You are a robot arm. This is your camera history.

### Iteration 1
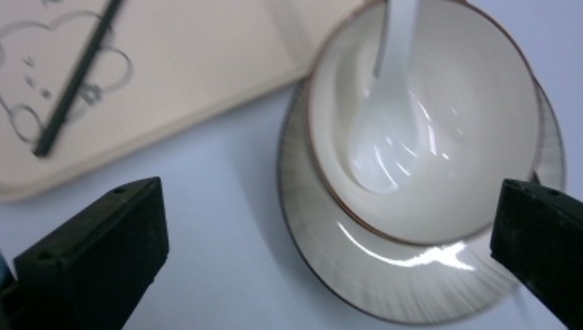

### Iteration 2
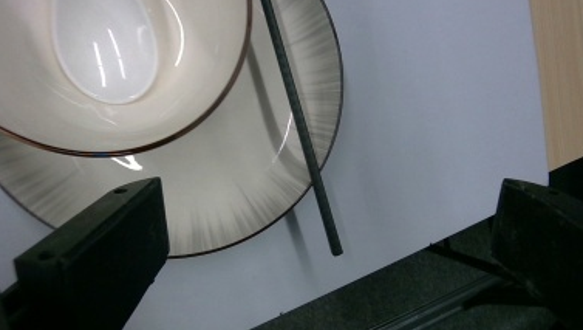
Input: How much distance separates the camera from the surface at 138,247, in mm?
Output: roughly 78 mm
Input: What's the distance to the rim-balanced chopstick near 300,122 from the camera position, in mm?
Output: roughly 185 mm
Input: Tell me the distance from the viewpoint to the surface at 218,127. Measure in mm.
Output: roughly 199 mm
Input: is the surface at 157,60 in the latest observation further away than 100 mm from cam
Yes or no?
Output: yes
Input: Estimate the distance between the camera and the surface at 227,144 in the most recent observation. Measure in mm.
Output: roughly 202 mm
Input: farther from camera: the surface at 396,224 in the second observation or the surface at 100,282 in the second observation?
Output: the surface at 396,224 in the second observation
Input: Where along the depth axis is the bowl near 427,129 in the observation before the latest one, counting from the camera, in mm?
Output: roughly 202 mm
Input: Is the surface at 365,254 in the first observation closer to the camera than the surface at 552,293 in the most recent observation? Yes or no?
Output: no
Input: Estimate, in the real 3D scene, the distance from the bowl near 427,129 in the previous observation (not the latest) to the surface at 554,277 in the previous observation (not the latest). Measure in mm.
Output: roughly 140 mm
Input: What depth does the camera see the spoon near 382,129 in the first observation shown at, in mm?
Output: roughly 185 mm
